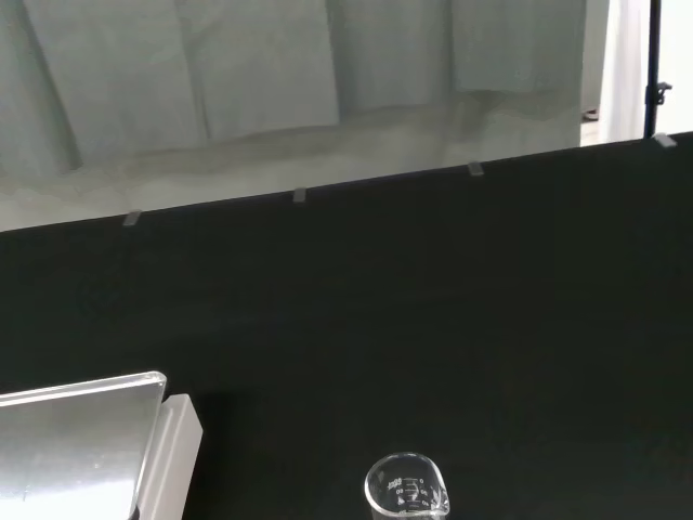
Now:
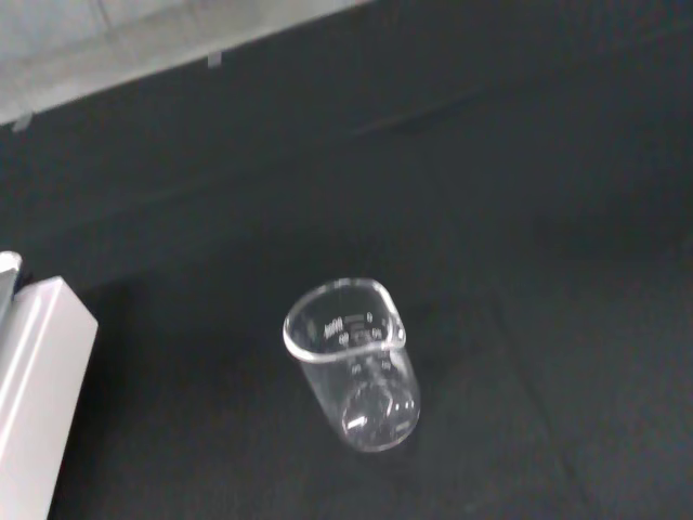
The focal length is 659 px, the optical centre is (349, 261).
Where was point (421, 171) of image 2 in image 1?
[463, 345]
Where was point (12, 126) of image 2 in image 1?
[122, 220]
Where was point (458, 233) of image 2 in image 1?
[487, 408]
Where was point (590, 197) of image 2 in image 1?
[590, 400]
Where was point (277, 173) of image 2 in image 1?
[348, 321]
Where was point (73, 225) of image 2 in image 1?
[179, 333]
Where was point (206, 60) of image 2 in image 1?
[292, 195]
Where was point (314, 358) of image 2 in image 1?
[383, 511]
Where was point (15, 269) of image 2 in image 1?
[159, 384]
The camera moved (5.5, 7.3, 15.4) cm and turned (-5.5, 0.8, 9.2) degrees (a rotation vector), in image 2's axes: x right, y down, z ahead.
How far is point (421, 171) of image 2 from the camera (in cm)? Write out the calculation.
Same point in image 1: (463, 345)
Lens distortion: small
Corrected for the turn = (463, 345) rotated by (5.5, -0.8, -9.2) degrees = (460, 263)
Shift in y = 263 - 171 = 92 px
Pixels from centre = 263 - 261 = 2 px
Depth = (focal length × move down - pixels from centre × move ahead) / shift = (659 × 7.3 - 2 × 15.4) / 92 = (4810.7 - 30.8) / 92 = 4779.9 / 92 = 52.0 cm
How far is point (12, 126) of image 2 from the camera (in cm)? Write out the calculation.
Same point in image 1: (122, 220)
Lens distortion: small
Corrected for the turn = (122, 220) rotated by (5.5, -0.8, -9.2) degrees = (101, 194)
Shift in x = 101 - 12 = 89 px
Pixels from centre = 101 - 349 = -248 px
Depth = (focal length × move right - pixels from centre × move ahead) / shift = (659 × 5.5 - (-248) × 15.4) / 89 = (3624.5 - (-3819.2)) / 89 = 7443.7 / 89 = 83.6 cm
